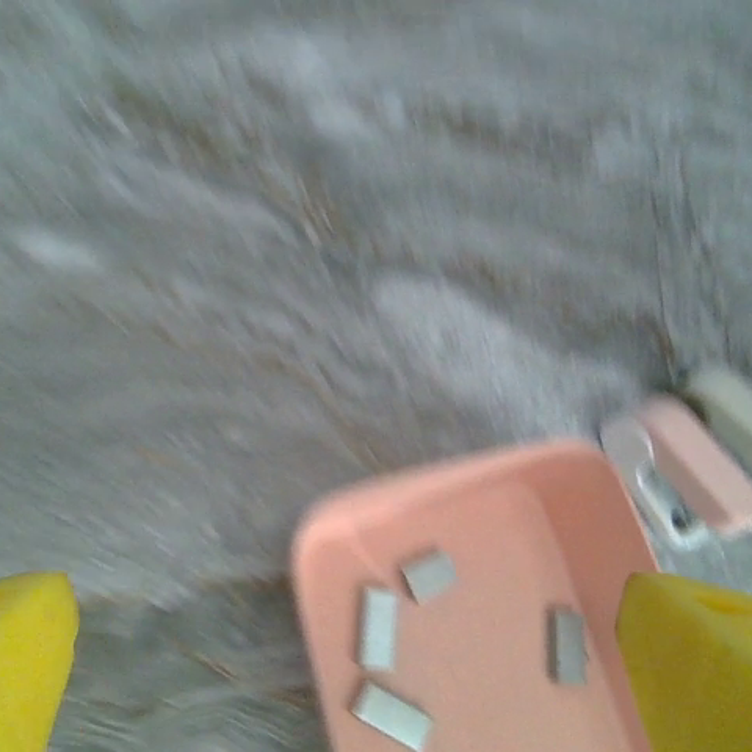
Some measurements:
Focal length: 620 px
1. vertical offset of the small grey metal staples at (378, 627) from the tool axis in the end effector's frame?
0.108 m down.
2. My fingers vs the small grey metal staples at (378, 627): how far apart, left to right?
0.012 m right.
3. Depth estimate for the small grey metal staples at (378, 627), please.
0.225 m.
